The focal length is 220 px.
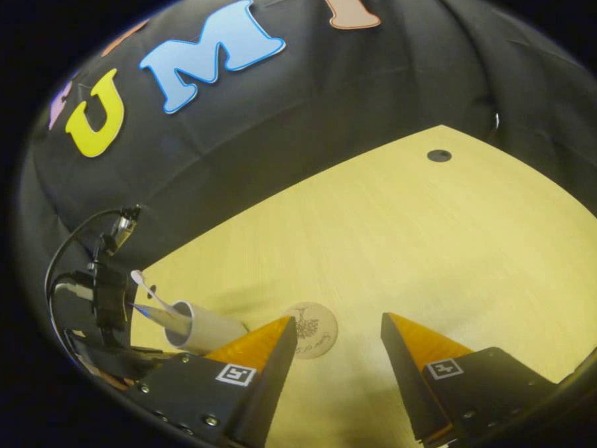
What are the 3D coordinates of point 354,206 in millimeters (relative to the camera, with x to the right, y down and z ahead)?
(102, -38, 378)

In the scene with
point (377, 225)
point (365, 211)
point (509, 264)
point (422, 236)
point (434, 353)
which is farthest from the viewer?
point (365, 211)

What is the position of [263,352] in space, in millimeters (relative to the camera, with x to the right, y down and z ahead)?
(-23, 80, 98)

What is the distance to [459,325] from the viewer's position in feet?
0.516

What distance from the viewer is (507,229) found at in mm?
191

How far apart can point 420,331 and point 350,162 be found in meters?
0.480

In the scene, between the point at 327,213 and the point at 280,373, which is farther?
the point at 327,213

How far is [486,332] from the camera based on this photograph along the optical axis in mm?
131

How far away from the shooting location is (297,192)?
50.8 cm

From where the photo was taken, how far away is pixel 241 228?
504mm

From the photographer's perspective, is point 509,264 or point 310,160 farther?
point 310,160

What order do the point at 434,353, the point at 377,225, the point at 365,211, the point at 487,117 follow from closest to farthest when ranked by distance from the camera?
the point at 434,353, the point at 377,225, the point at 365,211, the point at 487,117

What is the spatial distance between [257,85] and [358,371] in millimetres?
631

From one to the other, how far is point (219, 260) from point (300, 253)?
210 millimetres

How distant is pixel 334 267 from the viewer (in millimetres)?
299

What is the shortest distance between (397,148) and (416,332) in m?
0.502

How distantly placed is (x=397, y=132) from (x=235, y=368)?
662mm

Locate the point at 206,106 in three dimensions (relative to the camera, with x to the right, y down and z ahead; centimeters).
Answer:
(-24.5, -32.8, 42.1)

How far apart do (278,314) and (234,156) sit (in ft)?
1.468

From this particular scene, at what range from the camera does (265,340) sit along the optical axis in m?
0.112

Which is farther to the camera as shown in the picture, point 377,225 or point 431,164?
point 431,164

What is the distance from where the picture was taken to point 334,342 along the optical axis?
0.708ft

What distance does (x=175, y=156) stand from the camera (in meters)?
0.491
